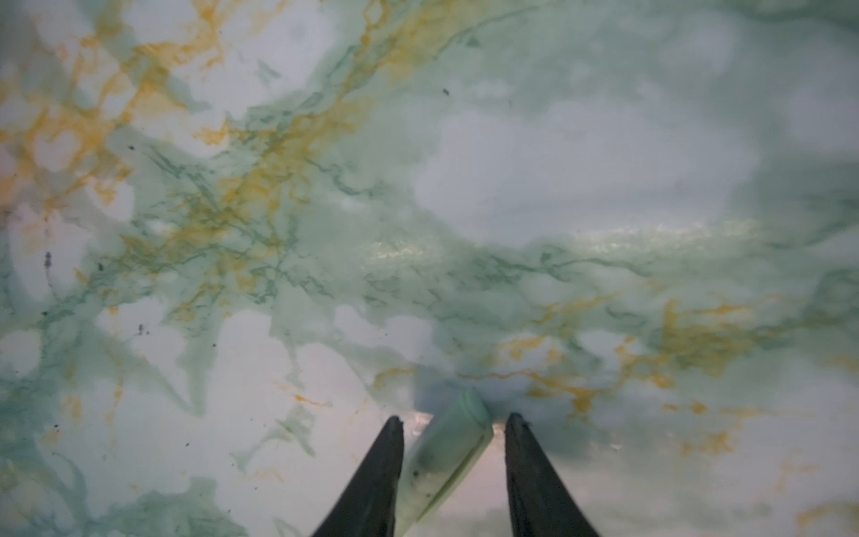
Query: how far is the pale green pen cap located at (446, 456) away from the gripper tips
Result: 0.6 centimeters
